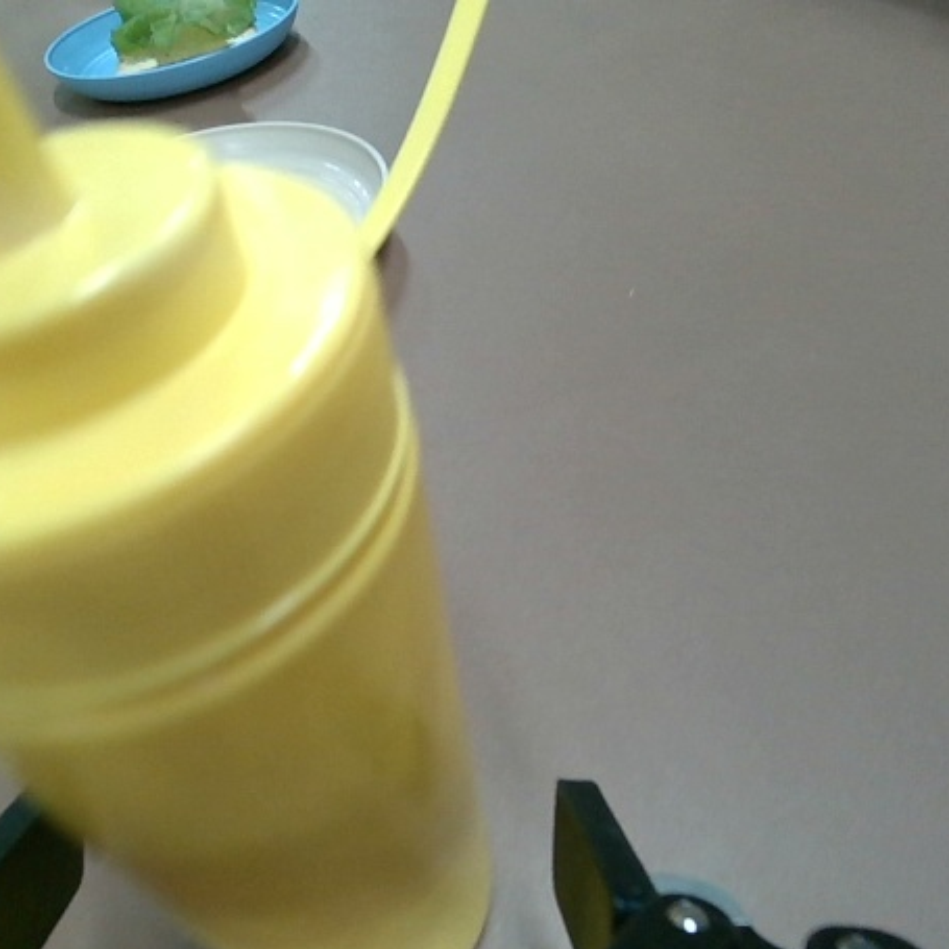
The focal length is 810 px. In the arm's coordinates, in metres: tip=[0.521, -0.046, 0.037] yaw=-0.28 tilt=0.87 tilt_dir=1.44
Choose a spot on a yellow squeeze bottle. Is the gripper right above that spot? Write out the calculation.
Yellow squeeze bottle: pixel (74, 426)
Going straight down, the gripper lands at: (325, 797)
Gap right in the image ≈ 0.008 m (as if seen from straight overhead; perspective puts the point's pixel left of the landing spot)
Gap up in the image ≈ -0.020 m (as if seen from straight overhead; perspective puts the point's pixel above the landing spot)
Image right, in the arm's axes = (cos(yaw), sin(yaw)) = (cos(-0.28), sin(-0.28)) = (0.961, -0.276)
Image up, in the arm's axes = (-sin(yaw), cos(yaw)) = (0.276, 0.961)
Move = gap right × image right + gap up × image up = 0.008 × (0.961, -0.276) + (-0.020) × (0.276, 0.961) = (0.002, -0.021) m
New position = tip + move = (0.521, -0.046) + (0.002, -0.021) = (0.523, -0.067) m
Distance to move = √(0.002² + (-0.021)²) = 0.021 m
Lined up (within 0.02 m)? 0.021 ≥ 0.02, so no
